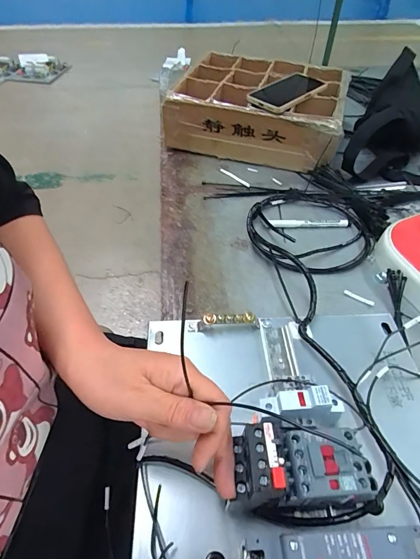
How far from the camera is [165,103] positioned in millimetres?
640

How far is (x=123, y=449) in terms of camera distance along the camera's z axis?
0.375 m

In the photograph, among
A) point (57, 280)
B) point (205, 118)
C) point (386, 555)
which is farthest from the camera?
point (205, 118)

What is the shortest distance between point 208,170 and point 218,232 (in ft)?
0.577

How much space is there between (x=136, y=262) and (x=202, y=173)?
742 mm

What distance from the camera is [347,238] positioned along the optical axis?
0.553 m

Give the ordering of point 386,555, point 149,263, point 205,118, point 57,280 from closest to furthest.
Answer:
1. point 386,555
2. point 57,280
3. point 205,118
4. point 149,263

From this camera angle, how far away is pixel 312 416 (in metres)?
0.322

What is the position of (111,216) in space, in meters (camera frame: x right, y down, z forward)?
(-0.430, -0.276, 1.504)

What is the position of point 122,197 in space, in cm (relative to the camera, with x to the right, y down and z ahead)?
(-39.9, -37.2, 157.4)

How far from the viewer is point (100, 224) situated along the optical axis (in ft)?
4.847

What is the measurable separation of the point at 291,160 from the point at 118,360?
534mm

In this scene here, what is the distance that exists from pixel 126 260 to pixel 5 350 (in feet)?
3.838

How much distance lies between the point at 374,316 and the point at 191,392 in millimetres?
298

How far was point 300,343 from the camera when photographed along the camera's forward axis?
41.7 cm

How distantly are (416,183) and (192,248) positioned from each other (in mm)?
452

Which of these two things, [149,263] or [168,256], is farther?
[149,263]

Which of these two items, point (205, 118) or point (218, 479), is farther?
point (205, 118)

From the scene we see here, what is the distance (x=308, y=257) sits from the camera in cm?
50.7

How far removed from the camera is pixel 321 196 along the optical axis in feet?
2.003

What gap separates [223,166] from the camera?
676 millimetres

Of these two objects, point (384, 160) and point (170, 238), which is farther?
point (384, 160)

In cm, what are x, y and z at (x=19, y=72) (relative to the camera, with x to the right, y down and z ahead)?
(-124.6, -135.5, 226.5)
